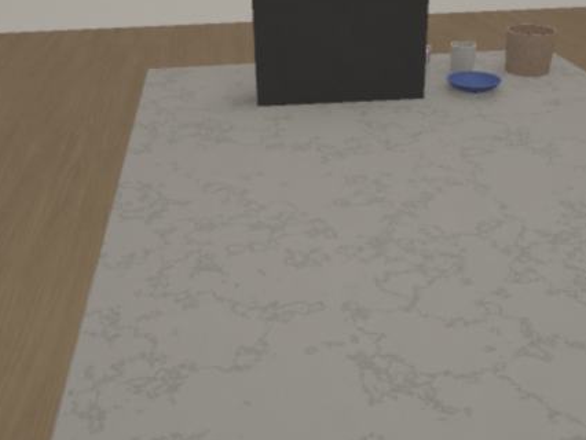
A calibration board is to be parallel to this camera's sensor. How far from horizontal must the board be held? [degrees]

approximately 61°

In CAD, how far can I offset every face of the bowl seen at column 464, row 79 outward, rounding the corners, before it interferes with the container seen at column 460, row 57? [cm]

approximately 3.4 cm

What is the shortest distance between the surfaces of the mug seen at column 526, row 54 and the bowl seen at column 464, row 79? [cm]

approximately 6.3 cm

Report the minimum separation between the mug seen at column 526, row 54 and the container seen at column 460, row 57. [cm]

approximately 4.8 cm

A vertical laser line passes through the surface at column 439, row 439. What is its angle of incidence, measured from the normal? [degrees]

approximately 0°

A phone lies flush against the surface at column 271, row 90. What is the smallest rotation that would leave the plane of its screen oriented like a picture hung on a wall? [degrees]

approximately 0°

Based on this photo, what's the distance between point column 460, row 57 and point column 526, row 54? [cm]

approximately 10.1 cm

